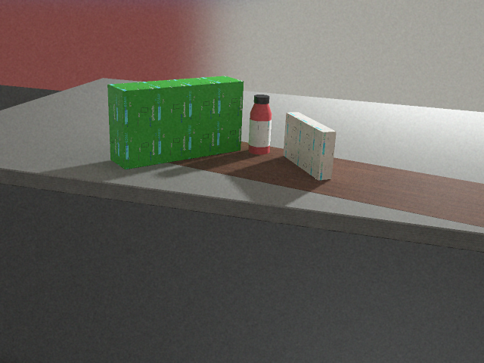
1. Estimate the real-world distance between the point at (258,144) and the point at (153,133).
About 215mm.
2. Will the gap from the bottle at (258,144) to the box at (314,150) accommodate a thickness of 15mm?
Yes.
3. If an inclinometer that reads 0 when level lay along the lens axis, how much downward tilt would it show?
About 20 degrees.
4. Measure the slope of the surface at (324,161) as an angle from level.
About 90 degrees.
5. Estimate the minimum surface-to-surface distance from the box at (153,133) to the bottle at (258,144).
About 15mm.
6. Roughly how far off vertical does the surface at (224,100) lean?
About 0 degrees.
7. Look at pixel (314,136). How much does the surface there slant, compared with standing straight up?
About 0 degrees.
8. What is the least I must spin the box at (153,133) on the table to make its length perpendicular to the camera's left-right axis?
About 54 degrees.
